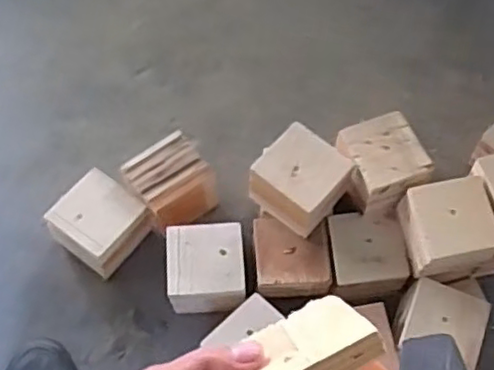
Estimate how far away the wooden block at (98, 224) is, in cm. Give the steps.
Opposite edges: (64, 194), (130, 254)
Physical span ~ 11.6 cm
Apparent span = sqrt((130 - 64)**2 + (254 - 194)**2) = 89 px
Focal length ~ 660 px
Depth = focal length * physical span / apparent span = 660 * 11.6 / 89 = 86.0 cm
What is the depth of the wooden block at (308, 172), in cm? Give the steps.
Opposite edges: (326, 141), (272, 216)
Physical span ~ 11.3 cm
Apparent span = sqrt((326 - 272)**2 + (216 - 141)**2) = 92 px
Depth = focal length * physical span / apparent span = 660 * 11.3 / 92 = 81.1 cm
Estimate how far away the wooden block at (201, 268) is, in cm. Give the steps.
Opposite edges: (205, 224), (205, 313)
Physical span ~ 11.2 cm
Apparent span = 313 - 224 = 89 px
Depth = focal length * physical span / apparent span = 660 * 11.2 / 89 = 83.1 cm
